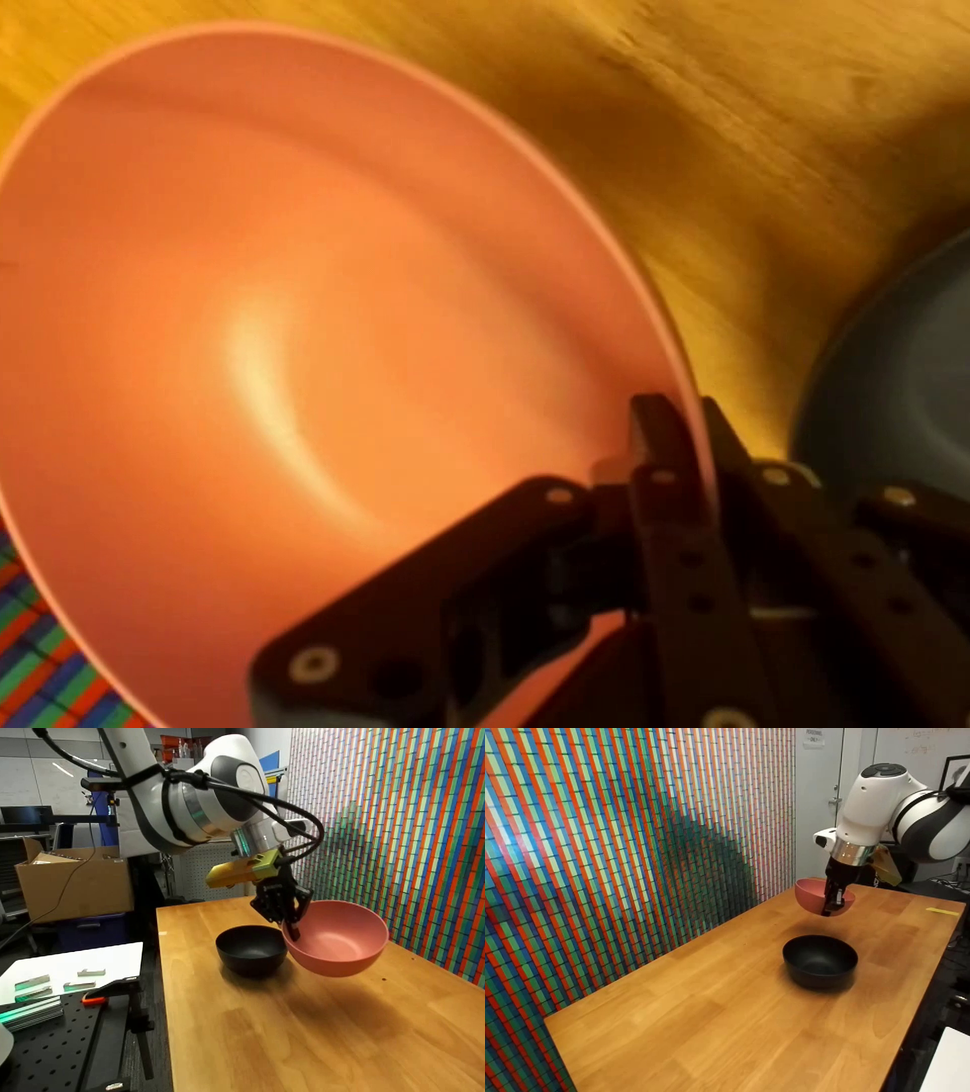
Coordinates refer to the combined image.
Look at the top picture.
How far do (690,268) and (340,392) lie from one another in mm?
131

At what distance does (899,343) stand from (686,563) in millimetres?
187

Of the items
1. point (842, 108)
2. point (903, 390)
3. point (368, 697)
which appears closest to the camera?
point (368, 697)

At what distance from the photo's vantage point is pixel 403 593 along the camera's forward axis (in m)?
0.10

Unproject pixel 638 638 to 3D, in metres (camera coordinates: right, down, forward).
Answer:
(0.019, 0.034, 0.090)

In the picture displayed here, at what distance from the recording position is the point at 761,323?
0.26 metres

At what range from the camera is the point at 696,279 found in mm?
262

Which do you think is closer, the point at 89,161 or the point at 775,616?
the point at 775,616

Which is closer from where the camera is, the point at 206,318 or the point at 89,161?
the point at 89,161

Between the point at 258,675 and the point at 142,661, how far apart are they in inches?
4.77

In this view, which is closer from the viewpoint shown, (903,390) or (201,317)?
(201,317)

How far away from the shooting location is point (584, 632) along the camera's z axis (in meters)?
0.12

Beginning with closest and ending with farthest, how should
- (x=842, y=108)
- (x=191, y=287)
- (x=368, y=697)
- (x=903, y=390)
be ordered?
(x=368, y=697)
(x=191, y=287)
(x=842, y=108)
(x=903, y=390)

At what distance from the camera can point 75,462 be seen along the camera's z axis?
192 mm

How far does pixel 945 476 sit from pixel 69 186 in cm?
28.3

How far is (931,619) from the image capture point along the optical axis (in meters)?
0.08

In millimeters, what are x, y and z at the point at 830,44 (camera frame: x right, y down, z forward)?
(102, -94, 213)

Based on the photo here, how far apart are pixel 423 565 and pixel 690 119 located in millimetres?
187

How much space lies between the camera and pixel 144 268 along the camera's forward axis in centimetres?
19.0

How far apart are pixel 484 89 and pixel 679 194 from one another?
0.08 m

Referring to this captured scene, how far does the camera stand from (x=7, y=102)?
0.33 meters

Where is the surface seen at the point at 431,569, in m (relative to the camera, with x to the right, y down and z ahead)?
(-0.007, 0.028, 0.102)

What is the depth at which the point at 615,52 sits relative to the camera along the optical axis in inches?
9.25
